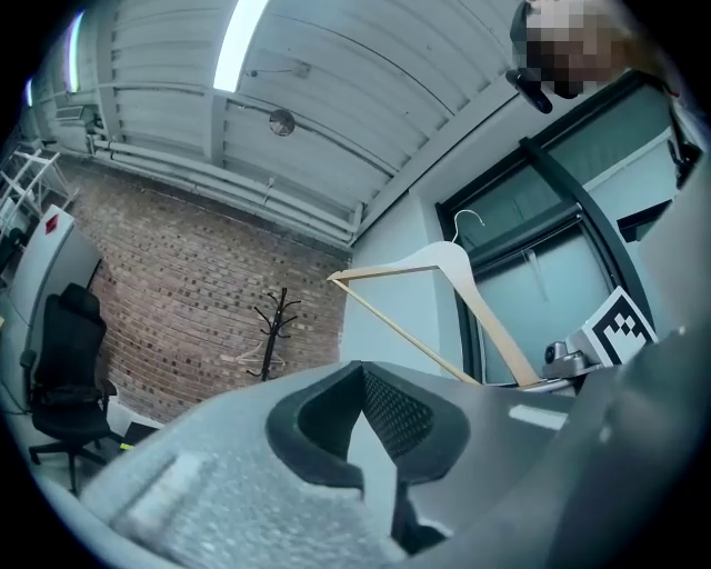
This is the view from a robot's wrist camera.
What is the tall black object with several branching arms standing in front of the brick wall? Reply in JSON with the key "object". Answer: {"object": "coat rack"}
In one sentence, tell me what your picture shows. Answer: A wooden clothes hanger is seen close up in a room with a brick wall, a black office chair and a dark-framed window.
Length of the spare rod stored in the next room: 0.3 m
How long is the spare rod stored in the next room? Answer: The spare rod is 0.3 m long.
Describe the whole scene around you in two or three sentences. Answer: You are in an indoor room with a brick wall, a white ceiling with strip lights, and dark-framed glass on the right. A wooden hanger is in front of you, near a black-and-white patterned marker, and part of a person is visible at the top right. A black office chair and a black coat rack stand further back.
Is the distance from the camera to pixel column 242, row 365 greater than the distance to pixel column 463, row 331? Answer: yep
What's the camera's distance to the coat rack @ column 274, row 329? In inches, please. Roughly is fine. Answer: I'd say 45 inches.
